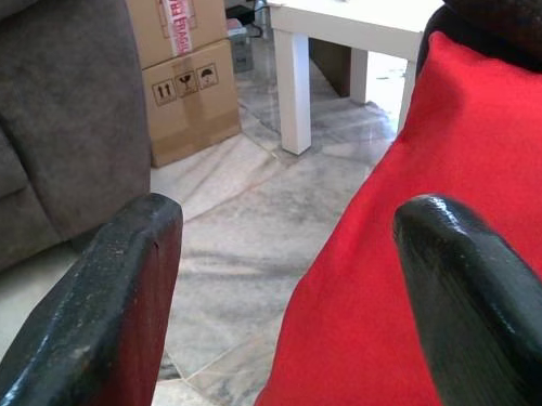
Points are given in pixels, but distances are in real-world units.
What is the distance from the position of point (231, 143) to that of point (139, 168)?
0.327 metres

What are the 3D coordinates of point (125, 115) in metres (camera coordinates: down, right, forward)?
(-0.135, -0.224, 0.665)

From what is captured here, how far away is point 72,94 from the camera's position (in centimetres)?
60.2

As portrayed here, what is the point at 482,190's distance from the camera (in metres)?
0.267

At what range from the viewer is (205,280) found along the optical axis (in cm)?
74.6

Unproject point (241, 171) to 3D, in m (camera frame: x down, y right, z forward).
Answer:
(-0.069, -0.064, 0.946)

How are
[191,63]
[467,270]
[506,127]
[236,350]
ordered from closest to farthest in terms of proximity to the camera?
[467,270], [506,127], [236,350], [191,63]

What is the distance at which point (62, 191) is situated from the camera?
0.668 m

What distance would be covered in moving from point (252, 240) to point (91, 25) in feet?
1.428

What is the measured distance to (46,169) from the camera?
0.636m

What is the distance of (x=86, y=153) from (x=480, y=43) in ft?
1.808

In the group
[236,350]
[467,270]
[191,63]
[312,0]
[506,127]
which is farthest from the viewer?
[191,63]

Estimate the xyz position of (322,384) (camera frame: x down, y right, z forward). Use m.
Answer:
(0.133, 0.038, 0.329)

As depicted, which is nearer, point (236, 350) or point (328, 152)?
point (236, 350)

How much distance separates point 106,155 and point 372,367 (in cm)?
53.4

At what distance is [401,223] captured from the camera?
0.100 metres

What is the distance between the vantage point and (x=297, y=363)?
353mm

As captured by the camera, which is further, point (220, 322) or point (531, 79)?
point (220, 322)

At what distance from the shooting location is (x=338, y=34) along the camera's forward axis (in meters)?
0.727

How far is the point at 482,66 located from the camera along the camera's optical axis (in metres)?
0.303

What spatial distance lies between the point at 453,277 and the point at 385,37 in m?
0.673

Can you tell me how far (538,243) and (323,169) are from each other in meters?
0.701
